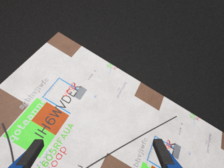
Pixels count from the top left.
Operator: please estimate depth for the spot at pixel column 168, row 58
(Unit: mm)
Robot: Roughly 1481 mm.
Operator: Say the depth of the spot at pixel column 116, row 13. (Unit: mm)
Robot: Around 1557 mm.
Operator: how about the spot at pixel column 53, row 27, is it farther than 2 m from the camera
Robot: nope
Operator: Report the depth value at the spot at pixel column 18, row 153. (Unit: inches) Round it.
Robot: 13 in, roughly.
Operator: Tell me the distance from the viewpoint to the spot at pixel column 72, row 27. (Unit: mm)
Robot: It's 1314 mm away.
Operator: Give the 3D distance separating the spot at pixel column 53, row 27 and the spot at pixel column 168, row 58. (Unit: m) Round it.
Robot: About 1.18 m apart.
